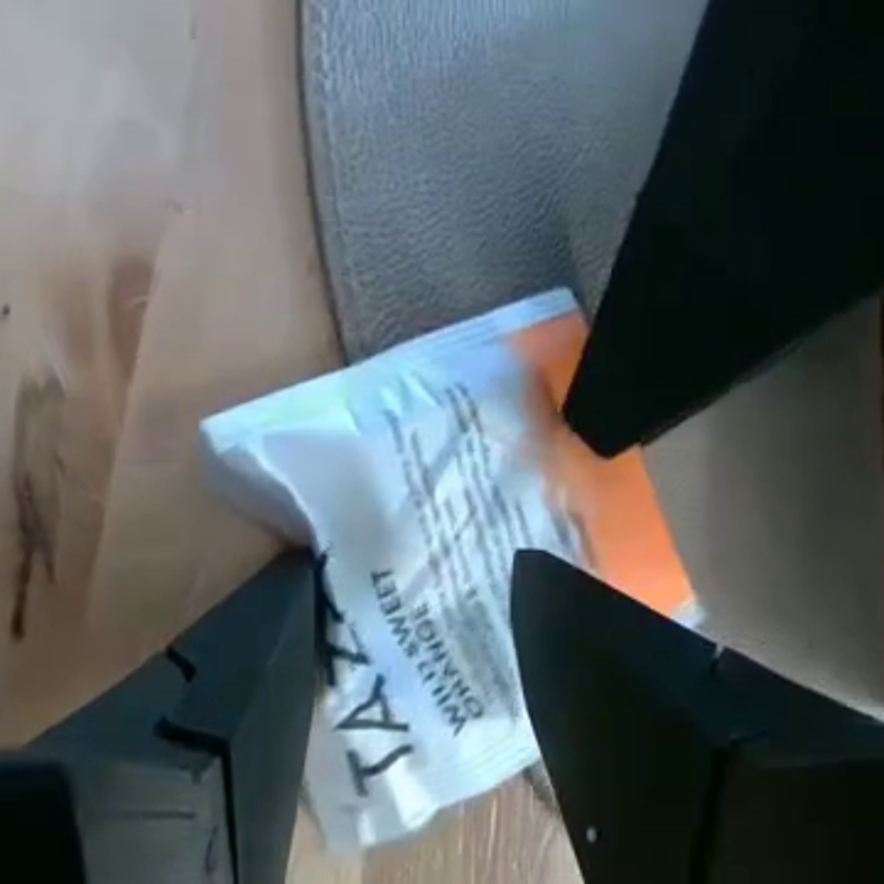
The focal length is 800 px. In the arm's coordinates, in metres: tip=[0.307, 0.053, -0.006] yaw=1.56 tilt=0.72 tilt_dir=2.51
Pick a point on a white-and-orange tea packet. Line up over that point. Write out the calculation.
White-and-orange tea packet: pixel (448, 531)
Where the gripper would land: (416, 578)
Error right in the picture ≈ 0.005 m
Error up in the picture ≈ 0.006 m
Picture right, in the arm's axes = (cos(yaw), sin(yaw)) = (cos(1.56), sin(1.56)) = (0.011, 1.000)
Picture up, in the arm's axes = (-sin(yaw), cos(yaw)) = (-1.000, 0.011)
Move = error right × picture right + error up × picture up = 0.005 × (0.011, 1.000) + 0.006 × (-1.000, 0.011) = (-0.006, 0.005) m
New position = tip + move = (0.307, 0.053) + (-0.006, 0.005) = (0.301, 0.058) m
Length of the move = √((-0.006)² + 0.005²) = 0.008 m
Lined up before the move (within 0.02 m)? 0.008 < 0.02, so yes
